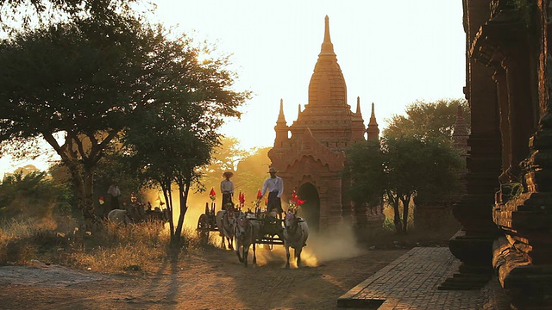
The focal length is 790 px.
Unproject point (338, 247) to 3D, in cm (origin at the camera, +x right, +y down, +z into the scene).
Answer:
(214, 318, 2698)

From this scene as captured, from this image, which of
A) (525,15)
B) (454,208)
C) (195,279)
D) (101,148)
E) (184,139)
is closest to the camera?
(525,15)

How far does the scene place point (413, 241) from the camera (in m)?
27.6

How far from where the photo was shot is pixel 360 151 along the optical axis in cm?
3369

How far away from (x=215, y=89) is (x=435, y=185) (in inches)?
365

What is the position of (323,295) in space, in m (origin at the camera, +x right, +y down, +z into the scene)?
(0.83, 2.49, 13.93)

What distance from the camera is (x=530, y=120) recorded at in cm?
906

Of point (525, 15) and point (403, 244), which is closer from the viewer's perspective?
point (525, 15)

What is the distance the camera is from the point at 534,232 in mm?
5957

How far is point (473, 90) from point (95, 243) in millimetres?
12898

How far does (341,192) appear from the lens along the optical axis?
122 feet

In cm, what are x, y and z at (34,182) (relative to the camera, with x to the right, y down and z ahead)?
(-1134, 127, 3691)

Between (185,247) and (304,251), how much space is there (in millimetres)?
3670

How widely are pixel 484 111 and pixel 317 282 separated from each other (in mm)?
4909

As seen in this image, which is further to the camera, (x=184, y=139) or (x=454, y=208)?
(x=184, y=139)

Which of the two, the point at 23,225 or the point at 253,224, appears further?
the point at 23,225

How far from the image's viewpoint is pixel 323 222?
120ft

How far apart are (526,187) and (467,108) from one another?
6136 centimetres

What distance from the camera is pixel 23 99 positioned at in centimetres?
2722

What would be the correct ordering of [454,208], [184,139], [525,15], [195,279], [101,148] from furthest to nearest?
1. [101,148]
2. [184,139]
3. [195,279]
4. [454,208]
5. [525,15]

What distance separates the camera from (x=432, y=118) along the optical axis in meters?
68.9

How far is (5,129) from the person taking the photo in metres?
28.1

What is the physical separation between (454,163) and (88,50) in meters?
14.5
